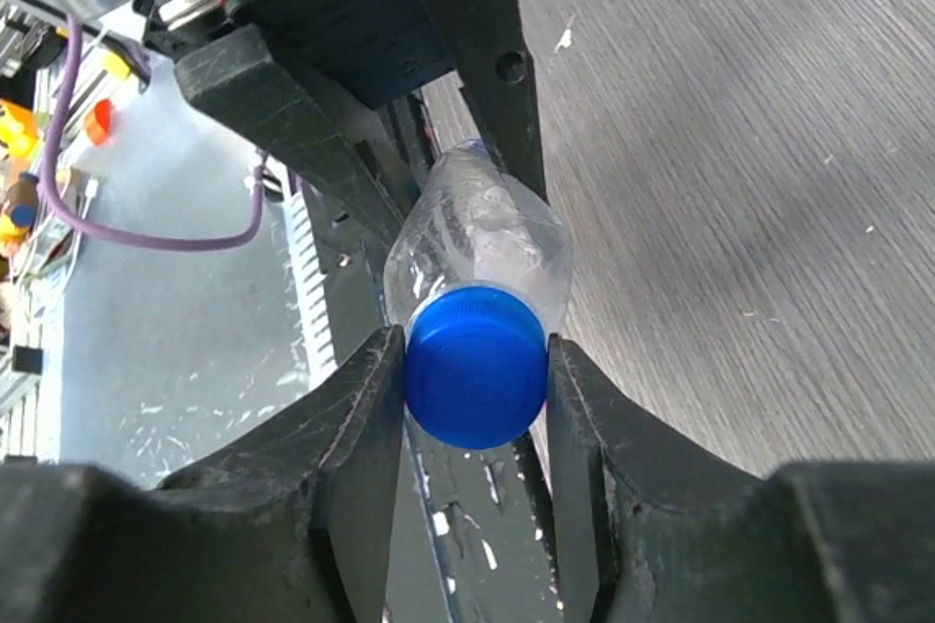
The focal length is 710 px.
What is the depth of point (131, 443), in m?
0.560
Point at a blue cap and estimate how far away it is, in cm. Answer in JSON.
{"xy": [478, 342], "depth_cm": 13.7}
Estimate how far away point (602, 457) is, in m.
0.081
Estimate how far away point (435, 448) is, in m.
0.371
